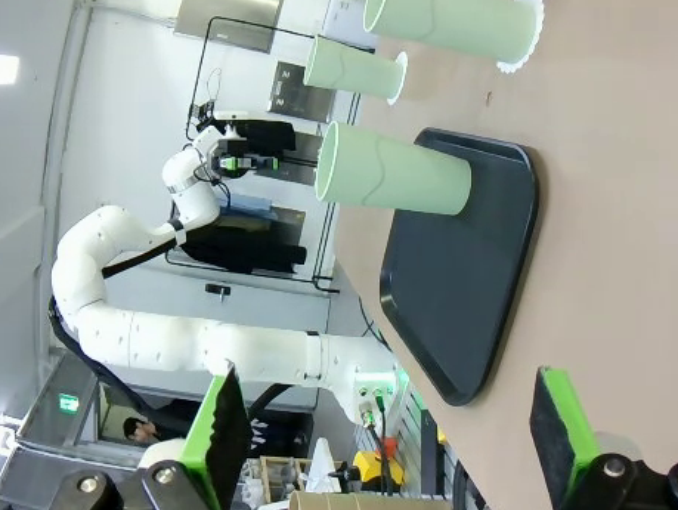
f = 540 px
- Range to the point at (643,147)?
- About 0.32m from the camera.
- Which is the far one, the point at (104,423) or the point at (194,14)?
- Looks like the point at (104,423).
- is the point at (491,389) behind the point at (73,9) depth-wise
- Nope
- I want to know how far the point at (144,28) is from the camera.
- Looks like 3.81m.
